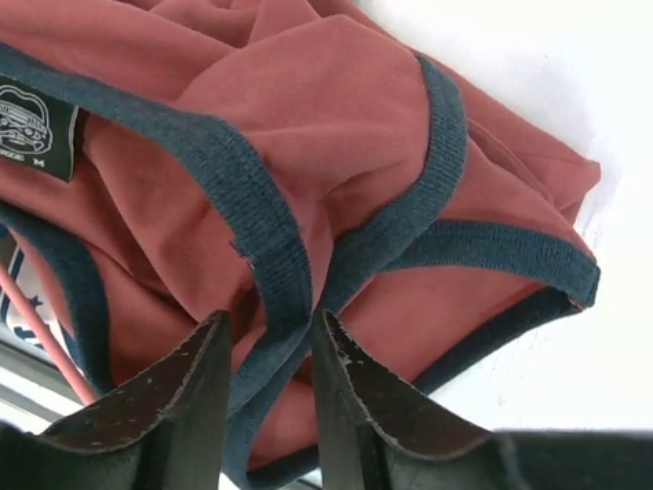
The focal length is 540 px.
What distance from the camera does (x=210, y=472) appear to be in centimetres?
9.9

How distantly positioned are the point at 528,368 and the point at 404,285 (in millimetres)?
79

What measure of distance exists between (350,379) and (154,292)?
12.4 cm

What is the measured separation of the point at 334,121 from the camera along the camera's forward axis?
146 mm

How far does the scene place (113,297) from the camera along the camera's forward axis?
0.635 ft

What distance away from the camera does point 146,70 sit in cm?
17.3

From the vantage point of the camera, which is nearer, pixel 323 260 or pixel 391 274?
pixel 323 260

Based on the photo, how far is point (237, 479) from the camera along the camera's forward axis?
0.215 meters

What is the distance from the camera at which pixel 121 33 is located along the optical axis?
0.169 metres

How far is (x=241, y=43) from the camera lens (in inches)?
7.77

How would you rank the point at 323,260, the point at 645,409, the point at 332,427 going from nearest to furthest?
the point at 332,427 < the point at 323,260 < the point at 645,409

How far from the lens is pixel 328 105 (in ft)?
0.492

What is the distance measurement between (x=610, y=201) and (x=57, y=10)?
0.226 metres

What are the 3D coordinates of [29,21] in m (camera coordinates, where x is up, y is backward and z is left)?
(0.071, -0.162, 0.094)

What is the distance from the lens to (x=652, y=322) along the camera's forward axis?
0.238m

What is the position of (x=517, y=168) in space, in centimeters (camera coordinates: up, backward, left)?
(2.7, -19.8, -6.8)

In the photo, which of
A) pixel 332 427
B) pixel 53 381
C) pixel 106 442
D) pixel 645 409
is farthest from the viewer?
pixel 53 381

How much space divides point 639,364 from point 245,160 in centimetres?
20.3

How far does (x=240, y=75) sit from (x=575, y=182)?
131 millimetres

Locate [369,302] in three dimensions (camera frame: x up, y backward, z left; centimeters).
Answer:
(-2.3, -21.5, -1.7)

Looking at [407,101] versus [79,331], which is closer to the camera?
[407,101]

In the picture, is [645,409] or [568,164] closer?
[568,164]

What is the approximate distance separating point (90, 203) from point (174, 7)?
86 mm
